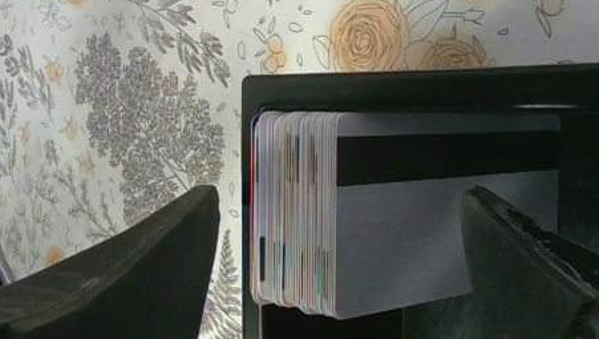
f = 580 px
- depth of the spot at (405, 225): 6.2 in
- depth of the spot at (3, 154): 18.6 in
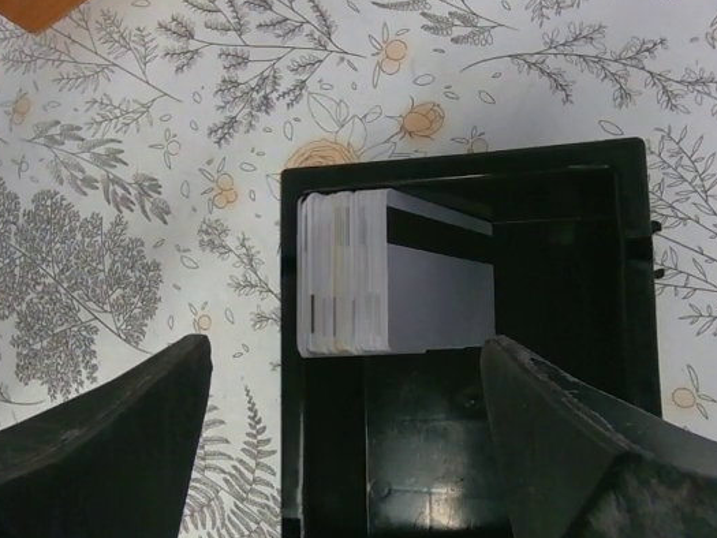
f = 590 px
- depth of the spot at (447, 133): 10.9 in
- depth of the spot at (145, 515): 4.0 in
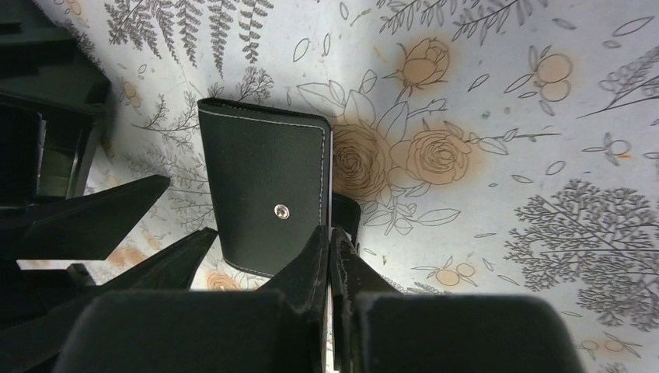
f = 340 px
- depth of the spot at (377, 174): 6.5 in
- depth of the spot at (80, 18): 7.9 in
